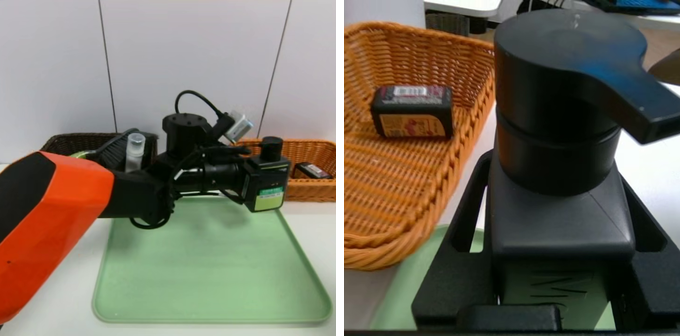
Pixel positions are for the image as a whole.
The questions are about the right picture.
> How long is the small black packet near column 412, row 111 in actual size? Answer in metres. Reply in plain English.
About 0.079 m, I think.
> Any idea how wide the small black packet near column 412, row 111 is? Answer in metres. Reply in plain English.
Around 0.055 m across.
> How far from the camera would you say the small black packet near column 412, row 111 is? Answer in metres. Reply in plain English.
Roughly 0.304 m from the viewpoint.
